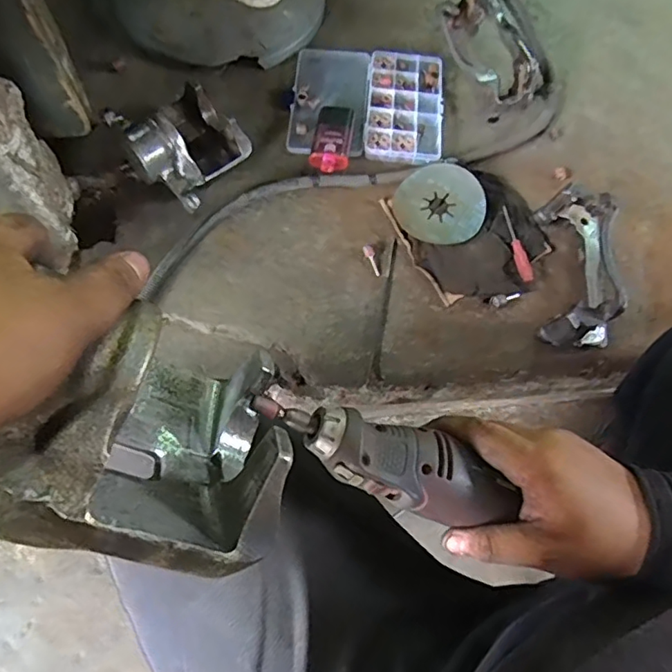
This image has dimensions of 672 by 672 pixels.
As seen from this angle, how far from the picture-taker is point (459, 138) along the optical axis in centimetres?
71.8

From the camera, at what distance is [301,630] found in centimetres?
27.4

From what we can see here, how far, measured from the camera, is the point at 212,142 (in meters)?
0.687

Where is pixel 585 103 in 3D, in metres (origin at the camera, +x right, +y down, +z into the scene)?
(0.348, -0.325, 0.752)

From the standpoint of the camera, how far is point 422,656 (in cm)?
30.4

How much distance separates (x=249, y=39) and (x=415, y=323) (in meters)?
0.454

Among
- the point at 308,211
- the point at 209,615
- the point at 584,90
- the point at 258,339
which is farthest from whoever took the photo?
the point at 584,90

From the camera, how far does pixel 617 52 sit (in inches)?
31.04

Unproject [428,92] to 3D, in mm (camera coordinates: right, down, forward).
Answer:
(126, -330, 730)

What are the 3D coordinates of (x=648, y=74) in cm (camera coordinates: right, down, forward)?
(46.1, -38.5, 79.3)

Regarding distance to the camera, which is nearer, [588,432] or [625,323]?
[625,323]

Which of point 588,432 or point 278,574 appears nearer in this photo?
point 278,574

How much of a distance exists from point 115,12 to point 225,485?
2.483ft

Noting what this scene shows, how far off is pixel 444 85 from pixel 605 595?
674 mm

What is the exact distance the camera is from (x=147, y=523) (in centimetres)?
20.1

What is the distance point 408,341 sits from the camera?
1.976 ft

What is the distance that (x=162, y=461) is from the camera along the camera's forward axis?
26.1 centimetres

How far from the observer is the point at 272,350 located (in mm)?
596

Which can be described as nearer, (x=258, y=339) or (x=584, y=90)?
(x=258, y=339)

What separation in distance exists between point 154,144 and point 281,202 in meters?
0.157

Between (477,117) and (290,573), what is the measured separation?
65.4 centimetres

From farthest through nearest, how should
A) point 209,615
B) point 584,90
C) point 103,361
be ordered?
point 584,90, point 209,615, point 103,361

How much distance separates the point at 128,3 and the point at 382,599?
31.79 inches
